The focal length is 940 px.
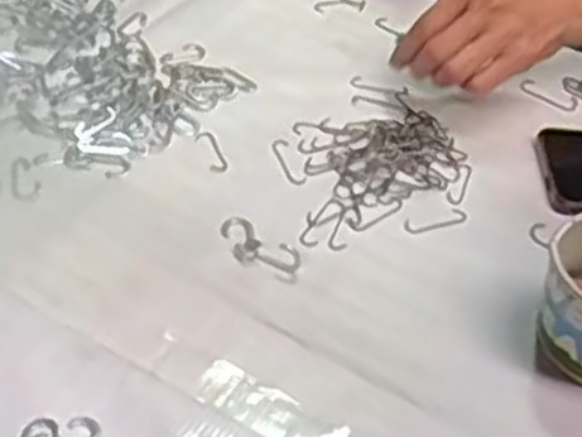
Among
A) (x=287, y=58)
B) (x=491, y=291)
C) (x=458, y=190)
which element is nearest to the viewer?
(x=491, y=291)

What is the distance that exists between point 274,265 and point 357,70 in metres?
0.212

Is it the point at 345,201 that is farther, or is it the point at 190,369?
the point at 345,201

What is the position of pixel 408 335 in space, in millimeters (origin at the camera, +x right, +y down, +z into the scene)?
(65, 65, 531)

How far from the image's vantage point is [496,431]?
0.488m

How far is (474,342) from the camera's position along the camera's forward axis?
0.530 meters

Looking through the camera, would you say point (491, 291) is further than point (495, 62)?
No

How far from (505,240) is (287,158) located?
0.152 metres

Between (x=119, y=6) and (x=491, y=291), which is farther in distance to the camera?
(x=119, y=6)

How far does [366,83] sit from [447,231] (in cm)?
15.5

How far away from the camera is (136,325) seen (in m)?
0.519

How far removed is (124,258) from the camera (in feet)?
1.821

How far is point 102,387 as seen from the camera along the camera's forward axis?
487 mm

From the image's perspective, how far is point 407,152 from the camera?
0.641 metres

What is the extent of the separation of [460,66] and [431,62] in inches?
0.80

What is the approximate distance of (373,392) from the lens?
1.640 ft

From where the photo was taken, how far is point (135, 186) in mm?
596

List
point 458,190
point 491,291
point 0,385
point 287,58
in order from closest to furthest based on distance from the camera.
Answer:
1. point 0,385
2. point 491,291
3. point 458,190
4. point 287,58

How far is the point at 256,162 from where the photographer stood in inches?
24.63

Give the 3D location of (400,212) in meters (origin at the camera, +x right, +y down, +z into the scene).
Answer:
(0.070, -0.004, 0.604)

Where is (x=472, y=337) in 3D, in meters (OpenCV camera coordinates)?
(0.102, 0.067, 0.533)

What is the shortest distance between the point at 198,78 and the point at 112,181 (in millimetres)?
121

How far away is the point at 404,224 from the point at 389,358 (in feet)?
0.359
